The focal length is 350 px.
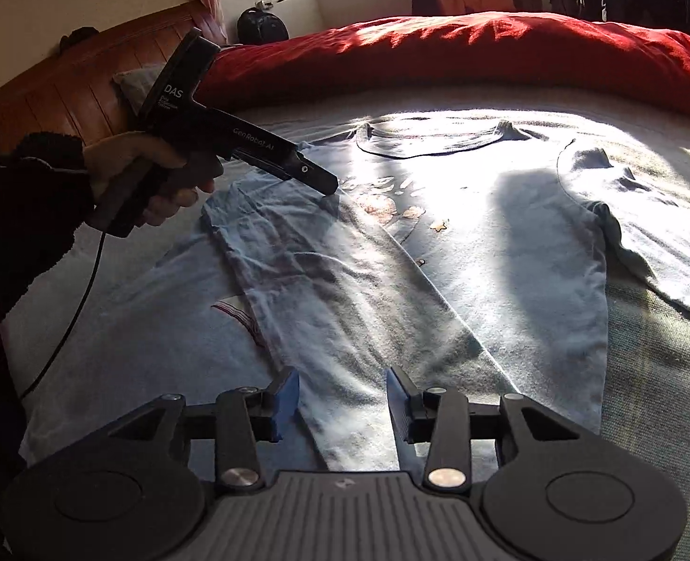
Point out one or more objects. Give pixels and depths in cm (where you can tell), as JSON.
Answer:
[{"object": "dark fuzzy sleeve", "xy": [31, 206]}, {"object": "bed", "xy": [649, 395]}, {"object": "red duvet", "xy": [498, 51], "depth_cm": 49.7}]

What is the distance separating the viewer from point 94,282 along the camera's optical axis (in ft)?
1.121

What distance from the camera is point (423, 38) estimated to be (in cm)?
57.2

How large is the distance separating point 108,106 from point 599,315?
154.8 centimetres

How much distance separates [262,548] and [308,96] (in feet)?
2.786

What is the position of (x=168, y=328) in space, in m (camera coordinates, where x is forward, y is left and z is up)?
(0.236, 0.131, -0.035)

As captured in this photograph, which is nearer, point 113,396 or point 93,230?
point 113,396

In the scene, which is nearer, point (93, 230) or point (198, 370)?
point (198, 370)

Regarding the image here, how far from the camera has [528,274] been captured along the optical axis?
0.184 metres

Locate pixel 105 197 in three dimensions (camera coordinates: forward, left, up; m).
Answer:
(0.244, 0.205, 0.073)

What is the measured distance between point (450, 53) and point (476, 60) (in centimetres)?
5.2

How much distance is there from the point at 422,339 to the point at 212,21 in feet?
6.299

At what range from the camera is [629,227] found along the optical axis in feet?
0.616

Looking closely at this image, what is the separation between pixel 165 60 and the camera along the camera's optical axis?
3.889 ft

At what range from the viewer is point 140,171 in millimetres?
246

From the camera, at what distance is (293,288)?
230 mm

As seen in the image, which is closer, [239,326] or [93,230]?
[239,326]

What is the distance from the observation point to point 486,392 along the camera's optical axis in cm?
13.9
